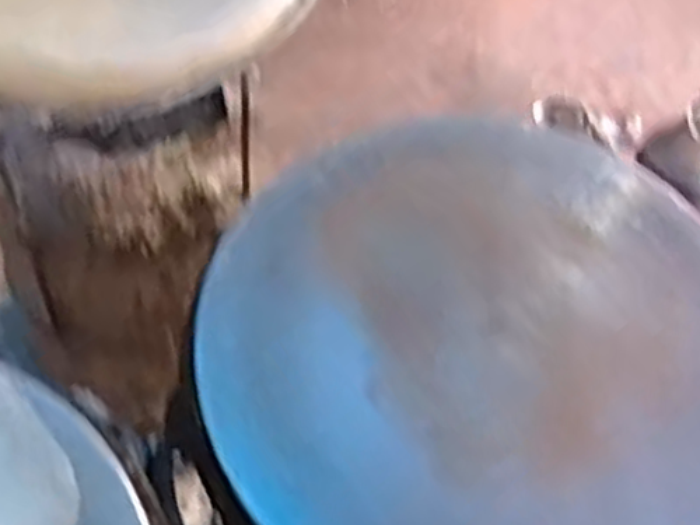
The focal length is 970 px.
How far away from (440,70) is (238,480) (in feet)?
5.27

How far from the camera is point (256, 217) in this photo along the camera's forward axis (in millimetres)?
677

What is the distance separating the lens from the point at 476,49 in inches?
82.44

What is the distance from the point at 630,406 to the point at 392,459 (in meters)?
0.15

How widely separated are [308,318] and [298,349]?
0.89 inches

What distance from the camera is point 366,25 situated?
81.77 inches

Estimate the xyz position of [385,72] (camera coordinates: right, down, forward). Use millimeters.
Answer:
(76, -404, 2030)

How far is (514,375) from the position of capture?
2.015 feet

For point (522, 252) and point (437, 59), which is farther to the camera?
point (437, 59)

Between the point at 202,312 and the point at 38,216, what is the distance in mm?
365

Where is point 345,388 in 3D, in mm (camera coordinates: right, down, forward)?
(-3, 78, 610)

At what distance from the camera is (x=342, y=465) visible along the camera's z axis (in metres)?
0.59

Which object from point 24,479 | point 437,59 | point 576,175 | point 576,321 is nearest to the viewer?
point 24,479

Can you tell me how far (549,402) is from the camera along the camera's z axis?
1.993 ft

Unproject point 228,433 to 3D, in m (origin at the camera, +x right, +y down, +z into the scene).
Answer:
(-0.073, 0.102, 0.594)

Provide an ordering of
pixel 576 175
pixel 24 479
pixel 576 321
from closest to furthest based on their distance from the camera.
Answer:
pixel 24 479 < pixel 576 321 < pixel 576 175

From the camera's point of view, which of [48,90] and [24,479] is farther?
[48,90]

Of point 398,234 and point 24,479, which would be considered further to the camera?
point 398,234

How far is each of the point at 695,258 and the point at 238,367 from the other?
0.33m

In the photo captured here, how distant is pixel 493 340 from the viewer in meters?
0.63

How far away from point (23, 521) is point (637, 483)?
34.7cm

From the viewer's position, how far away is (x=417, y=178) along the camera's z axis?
2.298ft

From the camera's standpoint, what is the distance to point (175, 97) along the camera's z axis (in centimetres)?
72.4
